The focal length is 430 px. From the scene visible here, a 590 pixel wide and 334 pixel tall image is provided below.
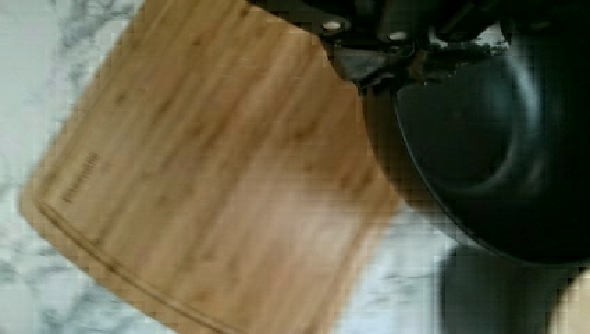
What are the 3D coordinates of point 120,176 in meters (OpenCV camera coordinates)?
(-0.162, 0.012, 0.386)

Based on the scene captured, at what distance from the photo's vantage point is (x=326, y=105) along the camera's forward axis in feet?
1.32

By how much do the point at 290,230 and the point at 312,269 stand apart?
0.04 metres

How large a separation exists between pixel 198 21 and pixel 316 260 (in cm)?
25.0

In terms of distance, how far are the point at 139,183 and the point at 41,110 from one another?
0.409 feet

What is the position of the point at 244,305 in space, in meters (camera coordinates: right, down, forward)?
(-0.051, 0.126, 0.379)

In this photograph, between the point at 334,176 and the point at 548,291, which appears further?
the point at 334,176

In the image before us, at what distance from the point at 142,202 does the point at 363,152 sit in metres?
0.21

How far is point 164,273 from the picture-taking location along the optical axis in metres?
0.38

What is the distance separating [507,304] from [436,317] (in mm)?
94

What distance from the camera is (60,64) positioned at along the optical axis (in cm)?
41.3

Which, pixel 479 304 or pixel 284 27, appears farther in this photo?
pixel 284 27

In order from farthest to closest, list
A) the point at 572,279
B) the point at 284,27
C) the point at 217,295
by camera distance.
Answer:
1. the point at 284,27
2. the point at 217,295
3. the point at 572,279

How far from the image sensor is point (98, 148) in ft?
1.27

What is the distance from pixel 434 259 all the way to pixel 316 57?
0.722 ft

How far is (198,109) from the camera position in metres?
0.40

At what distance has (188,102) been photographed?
39.6 centimetres

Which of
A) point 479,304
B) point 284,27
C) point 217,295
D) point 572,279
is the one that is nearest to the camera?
point 572,279

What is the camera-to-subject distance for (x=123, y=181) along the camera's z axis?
0.39 metres

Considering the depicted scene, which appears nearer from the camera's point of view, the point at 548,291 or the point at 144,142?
the point at 548,291

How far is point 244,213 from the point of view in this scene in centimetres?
38.8

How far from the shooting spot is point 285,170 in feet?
1.29

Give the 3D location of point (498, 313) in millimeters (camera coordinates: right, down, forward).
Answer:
(148, 114, 325)
